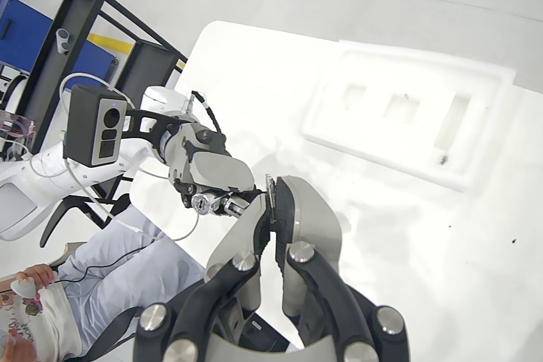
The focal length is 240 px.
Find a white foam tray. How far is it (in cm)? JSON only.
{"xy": [415, 112], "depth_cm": 40.6}
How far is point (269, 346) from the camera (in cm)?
83.4
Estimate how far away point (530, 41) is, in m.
0.828
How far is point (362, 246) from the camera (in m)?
0.444
